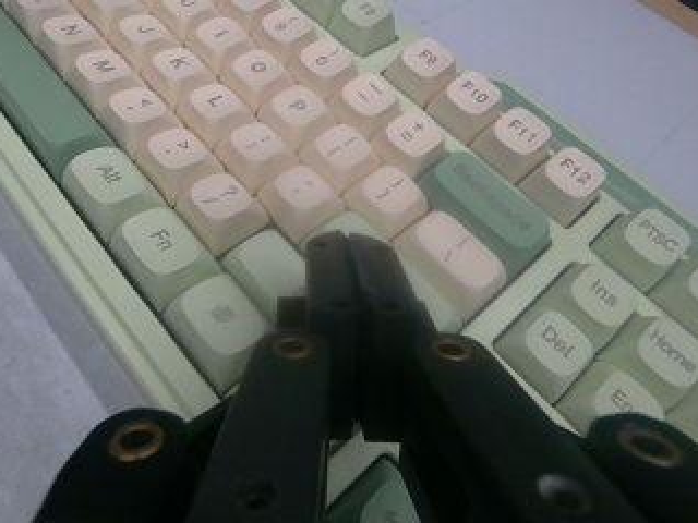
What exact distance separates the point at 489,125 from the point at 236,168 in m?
0.078

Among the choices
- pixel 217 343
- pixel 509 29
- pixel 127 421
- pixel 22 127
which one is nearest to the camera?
pixel 127 421

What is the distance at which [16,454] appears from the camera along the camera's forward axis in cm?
10.0

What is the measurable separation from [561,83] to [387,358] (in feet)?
0.699

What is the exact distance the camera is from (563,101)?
0.230m

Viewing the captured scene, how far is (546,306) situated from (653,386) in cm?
2.9

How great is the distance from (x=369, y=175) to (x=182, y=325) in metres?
0.063

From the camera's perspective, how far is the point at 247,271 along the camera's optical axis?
0.108 metres

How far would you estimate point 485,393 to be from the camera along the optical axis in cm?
6.3

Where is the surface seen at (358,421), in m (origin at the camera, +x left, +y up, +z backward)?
(-0.001, -0.027, -0.079)

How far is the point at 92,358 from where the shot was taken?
0.115 meters

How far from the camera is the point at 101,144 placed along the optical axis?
11.9cm

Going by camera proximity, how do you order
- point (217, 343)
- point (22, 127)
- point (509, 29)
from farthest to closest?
point (509, 29) → point (22, 127) → point (217, 343)

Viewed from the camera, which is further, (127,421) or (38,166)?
(38,166)

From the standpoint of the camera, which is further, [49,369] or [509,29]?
[509,29]

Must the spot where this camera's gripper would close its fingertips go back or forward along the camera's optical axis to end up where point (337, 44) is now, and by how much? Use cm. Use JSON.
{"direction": "forward", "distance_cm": 3.7}

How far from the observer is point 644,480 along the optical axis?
55 millimetres

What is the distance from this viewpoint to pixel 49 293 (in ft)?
0.395

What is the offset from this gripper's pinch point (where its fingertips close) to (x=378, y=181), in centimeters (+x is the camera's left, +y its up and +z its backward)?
(-0.9, 2.8, -1.6)

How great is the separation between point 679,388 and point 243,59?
143mm

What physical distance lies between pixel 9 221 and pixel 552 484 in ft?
0.478

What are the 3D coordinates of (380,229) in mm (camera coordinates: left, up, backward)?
(-8, 8, -124)

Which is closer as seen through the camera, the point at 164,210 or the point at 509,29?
the point at 164,210

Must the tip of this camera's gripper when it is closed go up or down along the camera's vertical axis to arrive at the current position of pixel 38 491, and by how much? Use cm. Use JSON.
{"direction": "down", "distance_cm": 4.4}

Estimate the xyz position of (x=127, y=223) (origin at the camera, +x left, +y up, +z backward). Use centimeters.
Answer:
(5.1, 0.9, -10.5)

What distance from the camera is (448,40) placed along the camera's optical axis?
23.4cm

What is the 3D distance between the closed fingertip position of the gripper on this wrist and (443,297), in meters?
0.024
